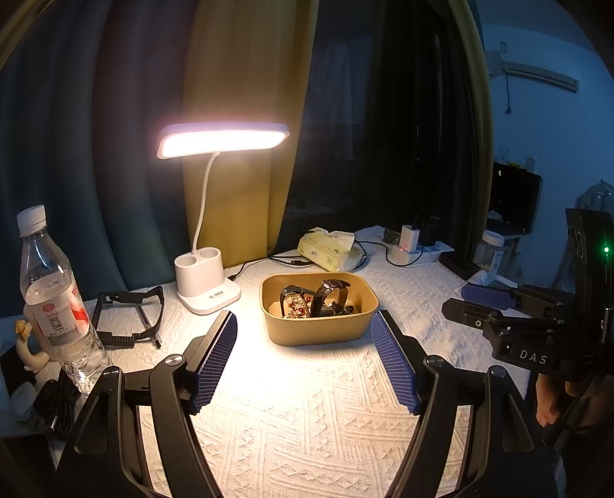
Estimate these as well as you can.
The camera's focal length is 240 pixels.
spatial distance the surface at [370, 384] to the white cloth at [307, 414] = 9 centimetres
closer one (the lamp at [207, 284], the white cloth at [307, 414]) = the white cloth
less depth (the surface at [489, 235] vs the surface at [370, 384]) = the surface at [370, 384]
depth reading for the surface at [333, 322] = 29 centimetres
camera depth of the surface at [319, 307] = 33 centimetres
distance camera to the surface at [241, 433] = 18 centimetres
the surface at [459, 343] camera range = 30 centimetres
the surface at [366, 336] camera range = 33 centimetres
